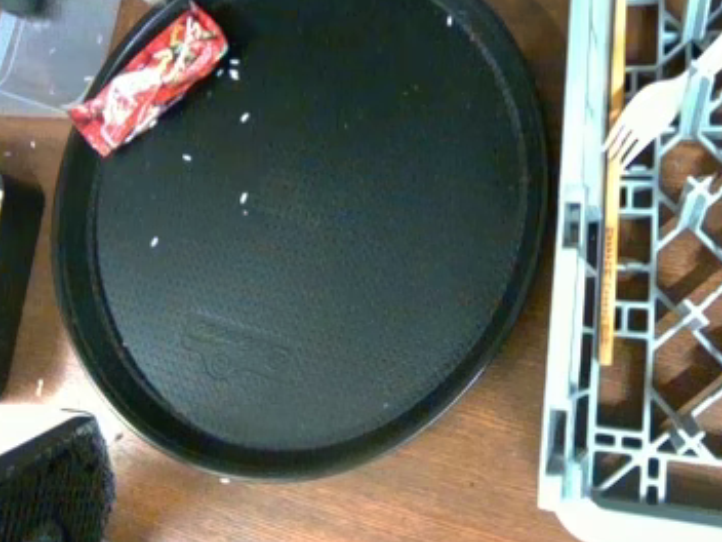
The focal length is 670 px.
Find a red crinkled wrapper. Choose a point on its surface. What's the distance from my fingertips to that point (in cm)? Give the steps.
Where the fingertips would meet: pixel (421, 458), depth ≈ 9.5 cm
Red crinkled wrapper: pixel (115, 115), depth ≈ 48.1 cm
Forward = object depth - fingertip depth = 48.1 - 9.5 = 38.6 cm
Right of the fingertips ≈ -22.2 cm
Down from the fingertips ≈ -10.6 cm
Total distance = sqrt(forward^2 + right^2 + down^2) = sqrt(38.6^2 + (-22.2)^2 + (-10.6)^2) = 45.8 cm
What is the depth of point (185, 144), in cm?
48.6
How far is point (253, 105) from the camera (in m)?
0.475
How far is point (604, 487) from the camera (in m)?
0.341
